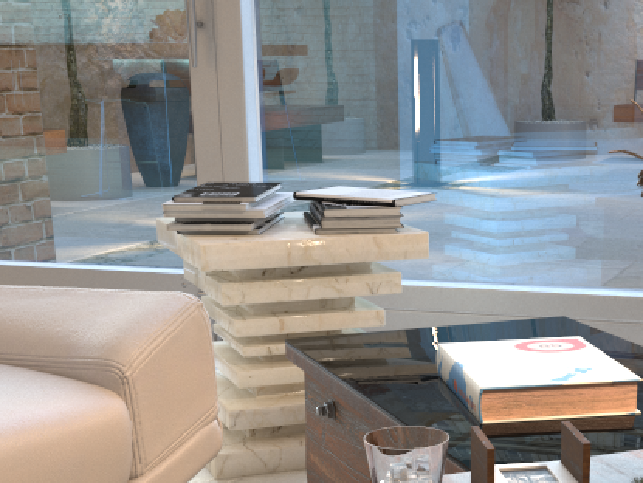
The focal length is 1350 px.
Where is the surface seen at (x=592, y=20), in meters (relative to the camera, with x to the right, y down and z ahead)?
(0.73, -0.58, 3.71)

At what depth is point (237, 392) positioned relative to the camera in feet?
10.1

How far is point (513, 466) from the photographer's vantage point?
4.92 ft

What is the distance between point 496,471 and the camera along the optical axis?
1485mm

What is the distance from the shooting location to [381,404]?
6.91 feet

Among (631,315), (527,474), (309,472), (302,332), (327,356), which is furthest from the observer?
(631,315)

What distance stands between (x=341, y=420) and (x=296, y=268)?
0.64m

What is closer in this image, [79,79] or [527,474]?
[527,474]

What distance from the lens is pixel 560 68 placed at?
376 centimetres

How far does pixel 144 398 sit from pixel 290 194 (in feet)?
4.48

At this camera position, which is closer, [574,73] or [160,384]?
[160,384]

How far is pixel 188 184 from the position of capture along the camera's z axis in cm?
426

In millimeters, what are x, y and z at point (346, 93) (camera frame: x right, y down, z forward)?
(77, -412, 4017)

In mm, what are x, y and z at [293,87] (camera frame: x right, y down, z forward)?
(-72, -432, 4082)

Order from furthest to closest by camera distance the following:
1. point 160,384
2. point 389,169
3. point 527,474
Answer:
point 389,169 → point 160,384 → point 527,474

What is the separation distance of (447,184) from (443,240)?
16 cm

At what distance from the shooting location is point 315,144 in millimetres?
4077

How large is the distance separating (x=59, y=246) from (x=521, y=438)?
282 cm

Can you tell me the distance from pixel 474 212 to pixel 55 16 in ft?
4.66

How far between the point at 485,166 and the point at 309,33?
0.63m

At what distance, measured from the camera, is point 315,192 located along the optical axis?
10.2 ft

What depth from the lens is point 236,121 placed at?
161 inches

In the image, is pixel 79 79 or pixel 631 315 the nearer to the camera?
pixel 631 315
